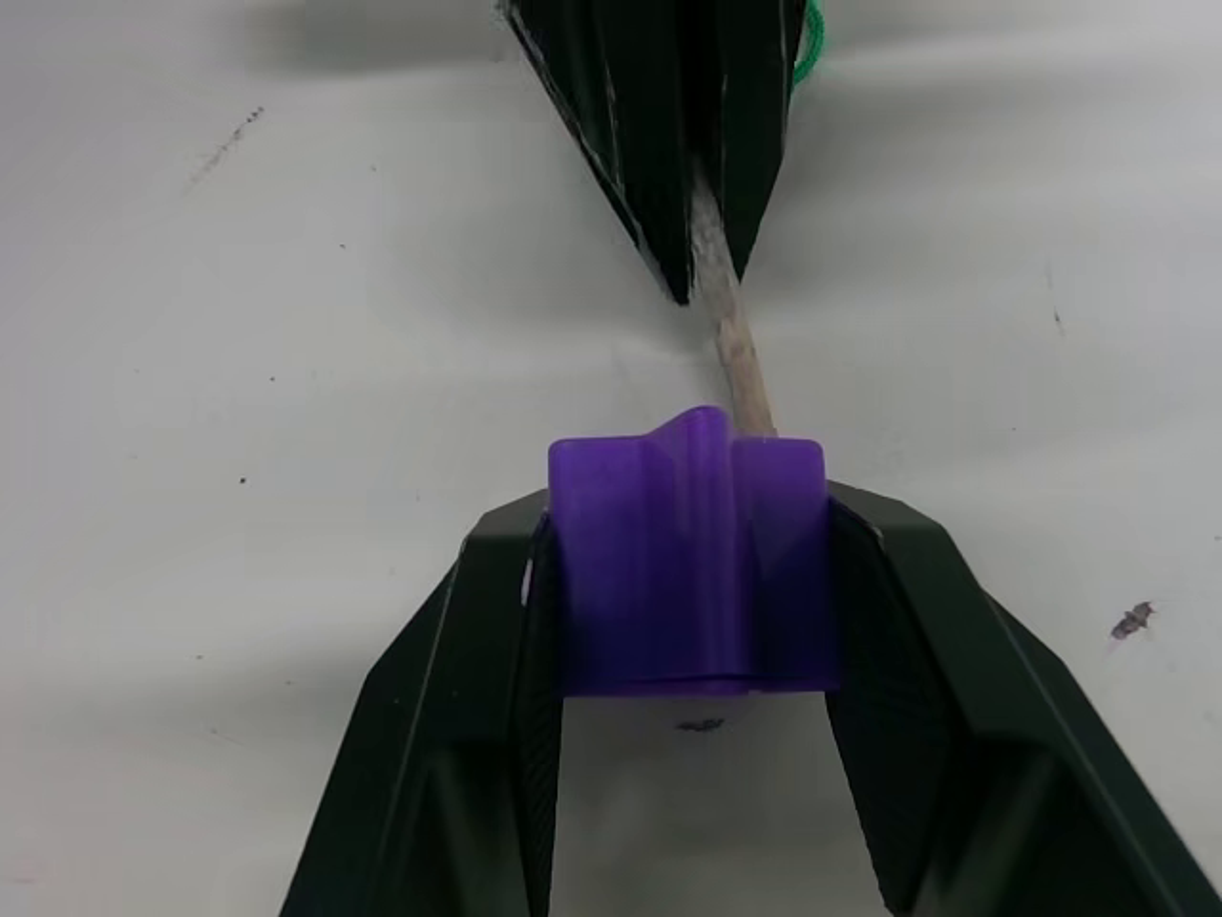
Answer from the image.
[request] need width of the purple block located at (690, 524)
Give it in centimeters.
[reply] ~2.9 cm
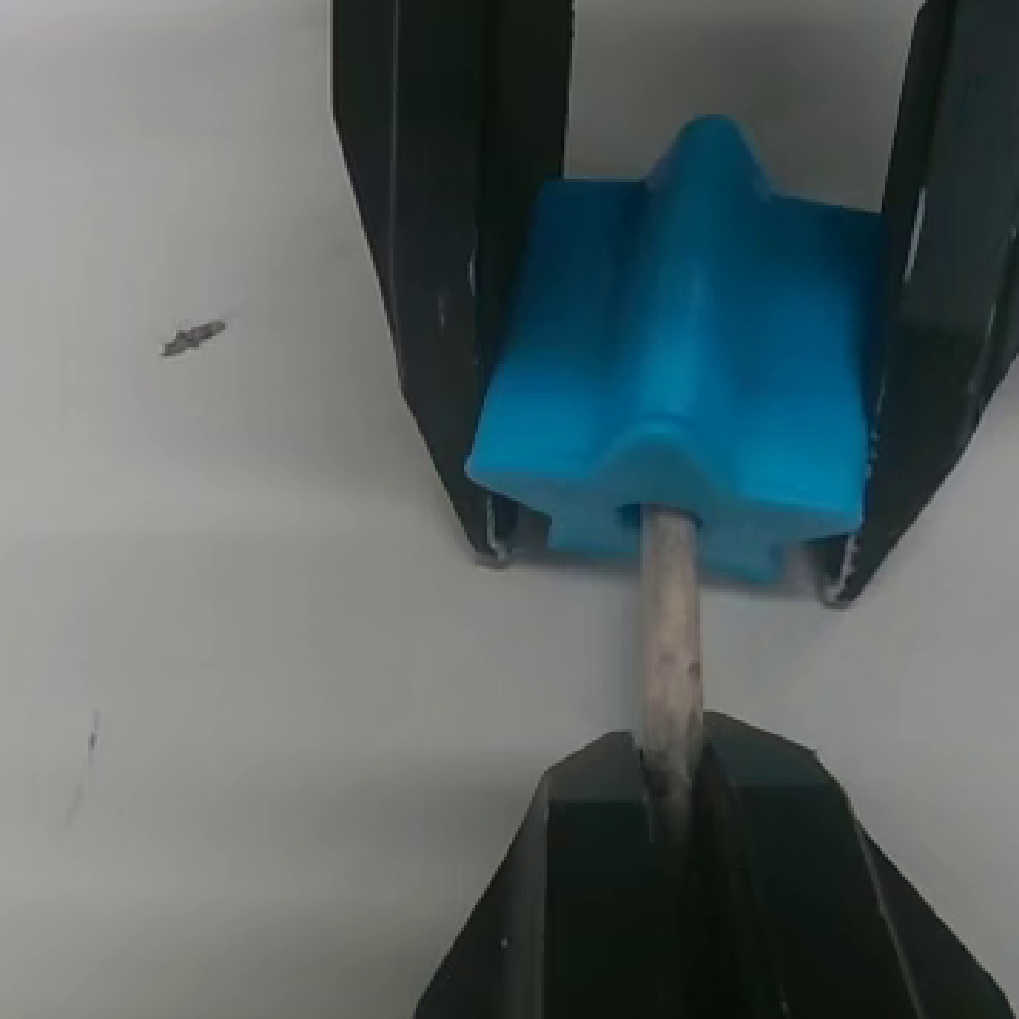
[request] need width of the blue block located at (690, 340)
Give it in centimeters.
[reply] ~3.0 cm
